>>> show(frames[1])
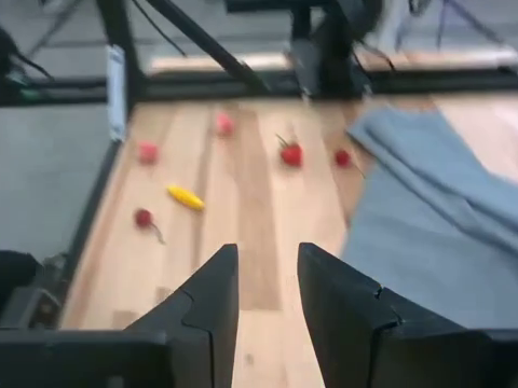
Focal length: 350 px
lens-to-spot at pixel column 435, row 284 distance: 387 mm
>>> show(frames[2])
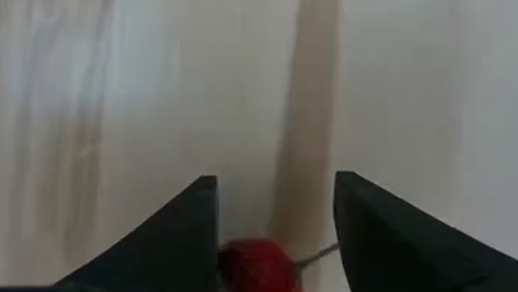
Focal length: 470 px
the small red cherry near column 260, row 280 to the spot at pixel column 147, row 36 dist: 62 mm
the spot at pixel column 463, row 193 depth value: 120 mm
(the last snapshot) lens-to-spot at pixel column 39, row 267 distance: 118 mm
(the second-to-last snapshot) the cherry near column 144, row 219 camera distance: 428 mm
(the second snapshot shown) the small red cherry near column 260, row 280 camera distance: 104 mm
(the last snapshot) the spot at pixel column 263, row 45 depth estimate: 112 mm
